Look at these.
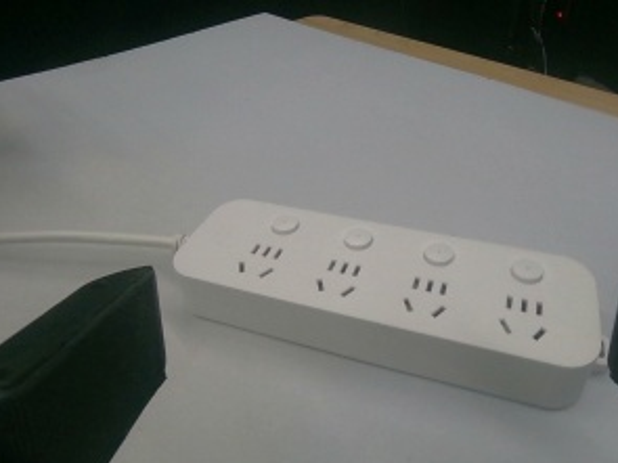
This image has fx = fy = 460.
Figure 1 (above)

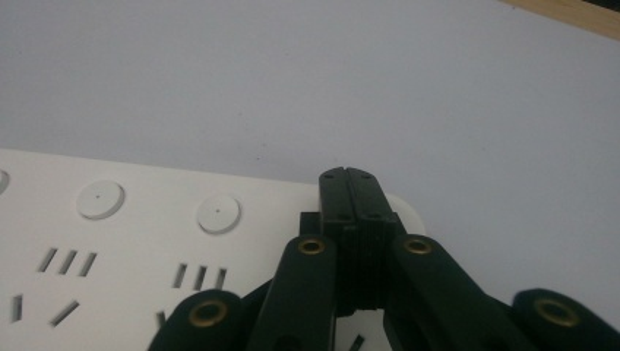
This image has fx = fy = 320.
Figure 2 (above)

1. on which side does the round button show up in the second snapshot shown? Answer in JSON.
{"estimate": "left"}
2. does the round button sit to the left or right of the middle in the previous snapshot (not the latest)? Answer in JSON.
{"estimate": "right"}
